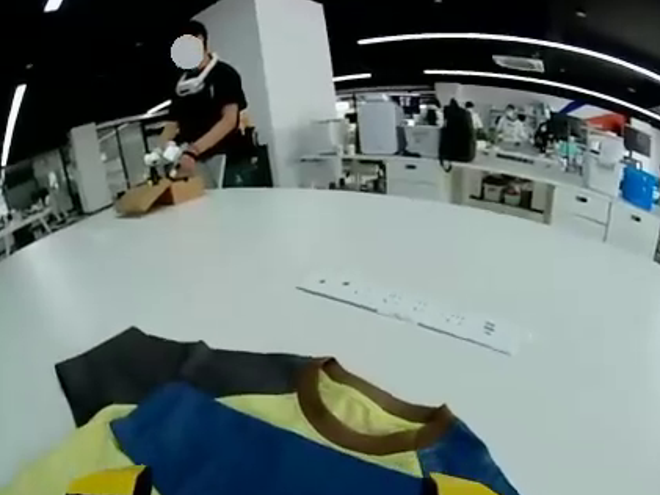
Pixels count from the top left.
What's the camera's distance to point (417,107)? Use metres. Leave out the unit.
4.404
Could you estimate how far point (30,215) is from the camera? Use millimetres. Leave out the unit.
3652
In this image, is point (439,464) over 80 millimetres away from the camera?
yes
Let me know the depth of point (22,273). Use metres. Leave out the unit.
0.712
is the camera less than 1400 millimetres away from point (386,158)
no
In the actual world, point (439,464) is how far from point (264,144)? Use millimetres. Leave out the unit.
2666
